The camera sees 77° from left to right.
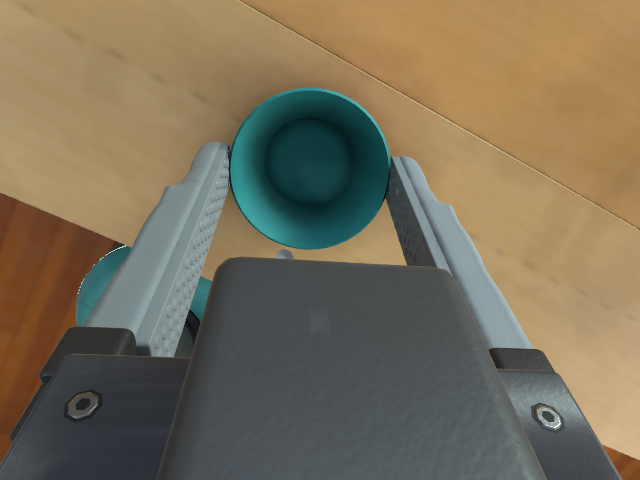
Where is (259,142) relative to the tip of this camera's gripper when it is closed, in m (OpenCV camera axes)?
(-0.021, -0.012, 0.004)

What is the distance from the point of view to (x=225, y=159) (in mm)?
151

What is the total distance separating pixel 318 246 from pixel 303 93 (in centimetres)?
6.1

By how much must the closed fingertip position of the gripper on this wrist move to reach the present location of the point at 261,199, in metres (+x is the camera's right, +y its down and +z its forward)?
(-0.021, 0.012, 0.009)

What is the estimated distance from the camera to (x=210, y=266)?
215 millimetres

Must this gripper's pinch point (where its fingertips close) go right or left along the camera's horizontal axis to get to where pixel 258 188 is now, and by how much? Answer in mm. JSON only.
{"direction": "left", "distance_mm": 23}

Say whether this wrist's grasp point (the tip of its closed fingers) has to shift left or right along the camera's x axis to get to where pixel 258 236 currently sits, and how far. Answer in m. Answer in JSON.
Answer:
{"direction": "left", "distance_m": 0.028}

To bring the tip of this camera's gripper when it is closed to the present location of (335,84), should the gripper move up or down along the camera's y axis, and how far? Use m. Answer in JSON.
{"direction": "up", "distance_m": 0.043}

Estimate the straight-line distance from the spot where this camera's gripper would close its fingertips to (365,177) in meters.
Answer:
0.025

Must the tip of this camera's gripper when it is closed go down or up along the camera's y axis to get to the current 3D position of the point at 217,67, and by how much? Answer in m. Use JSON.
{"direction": "up", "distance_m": 0.048}

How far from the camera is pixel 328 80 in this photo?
18.5 cm

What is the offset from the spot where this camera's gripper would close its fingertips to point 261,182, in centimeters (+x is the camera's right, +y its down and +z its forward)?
(-2.2, 0.4, 1.2)

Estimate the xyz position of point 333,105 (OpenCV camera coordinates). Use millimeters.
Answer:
(5, -53, 157)

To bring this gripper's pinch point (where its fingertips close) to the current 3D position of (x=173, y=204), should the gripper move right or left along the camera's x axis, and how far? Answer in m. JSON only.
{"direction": "left", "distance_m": 0.039}

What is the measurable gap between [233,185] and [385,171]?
60 mm

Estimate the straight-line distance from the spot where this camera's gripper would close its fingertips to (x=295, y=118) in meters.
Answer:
0.026

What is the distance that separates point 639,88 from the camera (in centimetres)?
19.3

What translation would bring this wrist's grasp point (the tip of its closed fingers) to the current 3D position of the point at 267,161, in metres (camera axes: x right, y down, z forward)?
(-0.020, -0.006, 0.016)

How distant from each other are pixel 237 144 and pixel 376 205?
6.0 centimetres

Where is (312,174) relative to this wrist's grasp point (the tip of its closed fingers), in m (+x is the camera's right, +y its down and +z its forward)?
(0.001, -0.001, 0.019)
